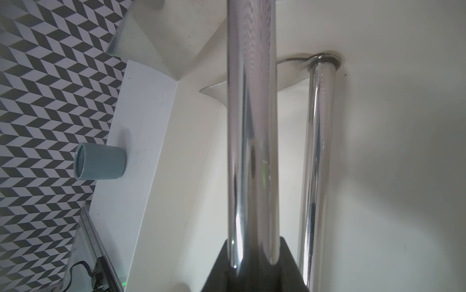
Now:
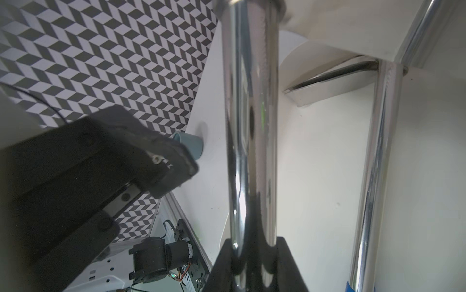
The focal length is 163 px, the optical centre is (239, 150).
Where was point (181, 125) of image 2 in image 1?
[102, 133]
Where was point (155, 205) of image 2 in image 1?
[71, 240]
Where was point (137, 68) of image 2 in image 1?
[9, 51]
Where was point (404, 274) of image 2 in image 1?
out of view
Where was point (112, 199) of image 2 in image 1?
moved
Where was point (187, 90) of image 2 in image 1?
[108, 90]
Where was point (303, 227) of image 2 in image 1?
hidden
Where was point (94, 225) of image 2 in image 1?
moved
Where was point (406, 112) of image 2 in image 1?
[342, 114]
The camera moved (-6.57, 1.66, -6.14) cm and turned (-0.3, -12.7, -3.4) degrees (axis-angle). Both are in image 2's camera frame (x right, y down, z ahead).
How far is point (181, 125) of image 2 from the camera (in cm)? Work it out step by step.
Same point in image 1: (102, 133)
Lens distortion: small
Corrected for the turn = (102, 133) rotated by (0.3, 12.7, 3.4) degrees = (156, 129)
Disparity in x = 156 − 181 = -25 px
Pixels from centre = 156 − 239 = -83 px
Depth = (focal length × move right − pixels from centre × move ahead) / disparity = (163 × (-6.57) − (-83) × (-6.14)) / (-25) = (-1070.91 − 509.62) / (-25) = -1580.53 / (-25) = 63.2 cm
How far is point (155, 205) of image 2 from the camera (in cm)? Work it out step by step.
Same point in image 1: (71, 240)
Lens distortion: small, but non-square pixels can throw off triangulation
Depth by eye ≈ 67.1 cm
